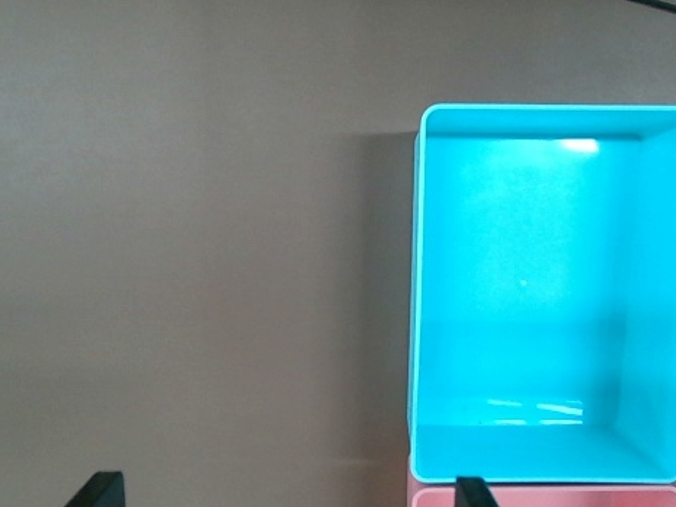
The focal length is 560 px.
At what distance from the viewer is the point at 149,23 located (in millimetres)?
537

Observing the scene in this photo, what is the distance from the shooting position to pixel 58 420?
572mm

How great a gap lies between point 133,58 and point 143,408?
347mm

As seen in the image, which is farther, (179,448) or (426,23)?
(179,448)

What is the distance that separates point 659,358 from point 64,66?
2.020 feet

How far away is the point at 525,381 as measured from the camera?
22.42 inches

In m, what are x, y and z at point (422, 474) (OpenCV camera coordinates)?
(0.073, 0.191, 0.476)

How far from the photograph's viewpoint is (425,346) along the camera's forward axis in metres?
0.568

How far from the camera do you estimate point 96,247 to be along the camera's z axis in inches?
21.89

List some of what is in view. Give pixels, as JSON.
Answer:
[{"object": "blue bin", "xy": [425, 282]}]

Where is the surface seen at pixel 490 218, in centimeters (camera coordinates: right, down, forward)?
(14.9, -3.4, 55.5)

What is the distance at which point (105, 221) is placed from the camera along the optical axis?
0.554 meters

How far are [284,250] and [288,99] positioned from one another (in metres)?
0.145

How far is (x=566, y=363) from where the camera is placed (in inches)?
22.34

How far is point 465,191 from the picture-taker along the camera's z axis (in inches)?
21.73

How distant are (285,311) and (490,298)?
205mm
